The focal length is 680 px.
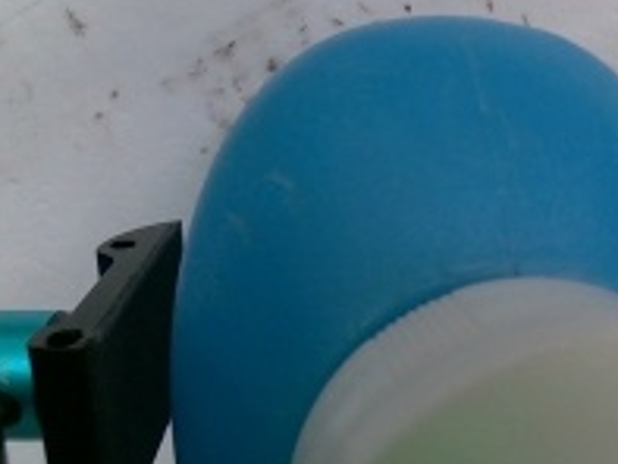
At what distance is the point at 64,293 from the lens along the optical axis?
0.722ft

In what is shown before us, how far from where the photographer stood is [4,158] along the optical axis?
8.36 inches

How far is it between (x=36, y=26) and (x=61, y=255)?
0.229ft

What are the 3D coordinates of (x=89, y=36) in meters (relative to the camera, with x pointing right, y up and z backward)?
(-0.066, 0.059, -0.208)

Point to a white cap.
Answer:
(607, 459)

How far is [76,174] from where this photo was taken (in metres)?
0.214

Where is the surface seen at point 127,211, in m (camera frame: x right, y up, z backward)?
(-0.057, 0.006, -0.217)

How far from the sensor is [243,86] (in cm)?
21.3

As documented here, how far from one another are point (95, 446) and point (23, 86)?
153mm

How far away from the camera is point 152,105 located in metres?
0.212

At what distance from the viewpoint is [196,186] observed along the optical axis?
217 millimetres

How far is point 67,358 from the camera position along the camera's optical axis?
0.085m

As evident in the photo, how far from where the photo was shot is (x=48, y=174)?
8.41 inches
